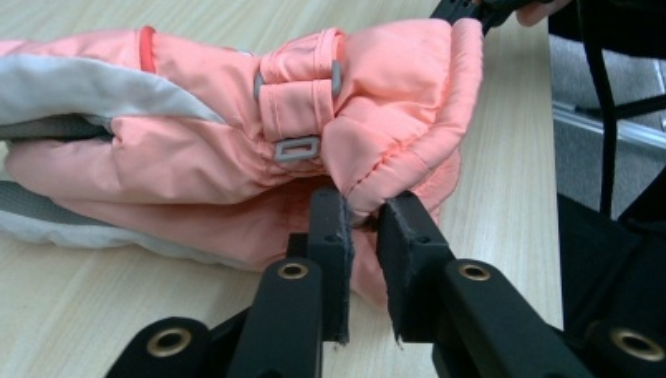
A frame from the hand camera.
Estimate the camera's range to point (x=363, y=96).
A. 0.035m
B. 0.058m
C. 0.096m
C

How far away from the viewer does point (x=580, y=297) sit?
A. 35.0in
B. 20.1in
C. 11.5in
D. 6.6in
C

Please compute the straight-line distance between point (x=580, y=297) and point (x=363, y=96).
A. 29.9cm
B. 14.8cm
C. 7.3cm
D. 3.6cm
A

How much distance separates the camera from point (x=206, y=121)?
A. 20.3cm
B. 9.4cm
B

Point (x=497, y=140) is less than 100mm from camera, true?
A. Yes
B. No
B

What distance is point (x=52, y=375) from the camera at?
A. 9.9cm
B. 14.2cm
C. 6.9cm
B

